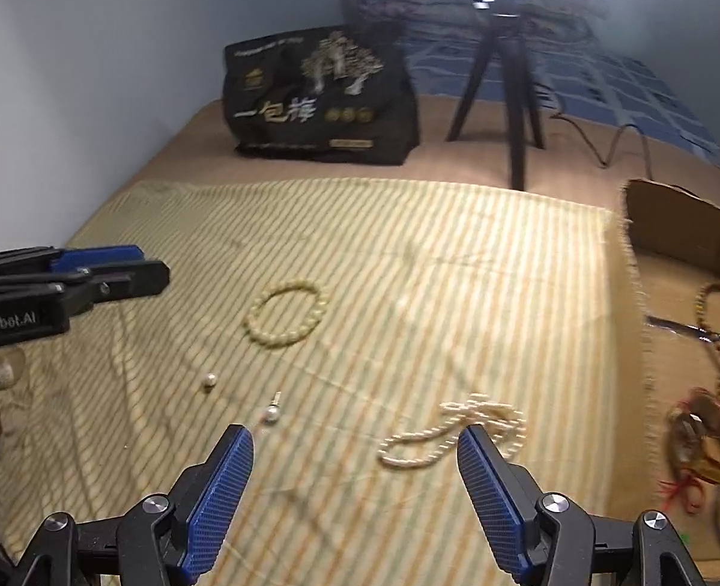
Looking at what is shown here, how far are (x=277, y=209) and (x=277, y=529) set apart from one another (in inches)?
10.87

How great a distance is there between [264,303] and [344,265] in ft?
0.218

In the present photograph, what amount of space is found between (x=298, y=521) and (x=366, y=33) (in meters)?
0.412

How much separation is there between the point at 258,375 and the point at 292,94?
0.325m

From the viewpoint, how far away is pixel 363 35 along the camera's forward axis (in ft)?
1.024

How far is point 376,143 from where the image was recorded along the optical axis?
1.209 feet

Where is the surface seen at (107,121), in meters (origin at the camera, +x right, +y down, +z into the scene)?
(-0.390, -0.283, 0.435)

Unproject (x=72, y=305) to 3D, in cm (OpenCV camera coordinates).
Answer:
(-11.3, 0.1, 11.4)

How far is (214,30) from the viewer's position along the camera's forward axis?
561mm

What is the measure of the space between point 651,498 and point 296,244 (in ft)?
0.970

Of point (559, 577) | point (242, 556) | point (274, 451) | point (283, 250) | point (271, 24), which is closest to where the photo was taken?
point (559, 577)

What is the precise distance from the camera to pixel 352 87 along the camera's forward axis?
34.8 cm

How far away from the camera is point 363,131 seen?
0.364 meters

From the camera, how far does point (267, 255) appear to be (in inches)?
11.96

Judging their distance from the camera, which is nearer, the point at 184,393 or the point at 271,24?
the point at 184,393

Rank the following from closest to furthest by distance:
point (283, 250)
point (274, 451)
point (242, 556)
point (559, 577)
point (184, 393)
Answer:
point (559, 577)
point (242, 556)
point (274, 451)
point (184, 393)
point (283, 250)

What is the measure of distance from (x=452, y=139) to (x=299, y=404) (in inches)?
13.78

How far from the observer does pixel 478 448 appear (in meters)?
0.094

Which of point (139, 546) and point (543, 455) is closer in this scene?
point (139, 546)

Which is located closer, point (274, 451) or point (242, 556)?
point (242, 556)

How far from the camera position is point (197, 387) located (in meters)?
0.227

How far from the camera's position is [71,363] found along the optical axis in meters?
0.259

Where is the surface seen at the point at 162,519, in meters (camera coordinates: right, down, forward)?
(-0.043, 0.048, 0.061)
